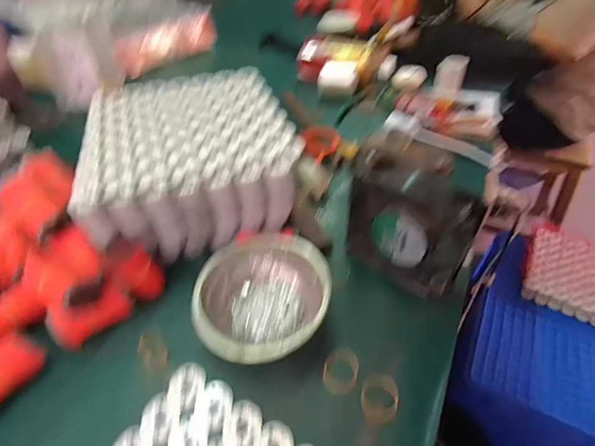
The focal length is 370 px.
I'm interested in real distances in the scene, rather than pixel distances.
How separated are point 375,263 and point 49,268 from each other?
327mm

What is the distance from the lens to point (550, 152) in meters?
1.045

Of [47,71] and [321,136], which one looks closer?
[321,136]

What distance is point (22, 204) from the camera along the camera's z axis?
367mm

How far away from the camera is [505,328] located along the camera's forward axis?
87.6 centimetres

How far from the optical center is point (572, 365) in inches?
32.39

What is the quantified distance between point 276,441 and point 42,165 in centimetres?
35.8

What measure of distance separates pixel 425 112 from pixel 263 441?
53.2 centimetres

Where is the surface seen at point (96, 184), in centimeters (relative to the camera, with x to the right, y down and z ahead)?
(-19.3, -3.7, 35.4)

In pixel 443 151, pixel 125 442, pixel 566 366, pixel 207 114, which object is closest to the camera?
pixel 125 442

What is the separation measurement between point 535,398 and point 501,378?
68 mm

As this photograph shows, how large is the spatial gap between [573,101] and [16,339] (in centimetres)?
118.9

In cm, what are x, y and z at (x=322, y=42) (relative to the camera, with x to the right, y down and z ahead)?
(5.0, -36.5, 74.7)

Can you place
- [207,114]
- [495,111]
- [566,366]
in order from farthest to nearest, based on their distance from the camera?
1. [566,366]
2. [495,111]
3. [207,114]

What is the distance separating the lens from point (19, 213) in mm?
370

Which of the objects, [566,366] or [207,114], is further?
[566,366]

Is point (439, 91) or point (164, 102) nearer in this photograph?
point (164, 102)

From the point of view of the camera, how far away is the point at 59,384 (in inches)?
13.12

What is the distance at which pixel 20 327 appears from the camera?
0.334 m

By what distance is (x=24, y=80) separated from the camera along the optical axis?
0.632 metres

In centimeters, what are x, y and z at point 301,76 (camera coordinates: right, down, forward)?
(0.9, -29.8, 75.5)

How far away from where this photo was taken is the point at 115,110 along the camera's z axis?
1.495 ft

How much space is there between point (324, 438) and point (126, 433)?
0.160 m
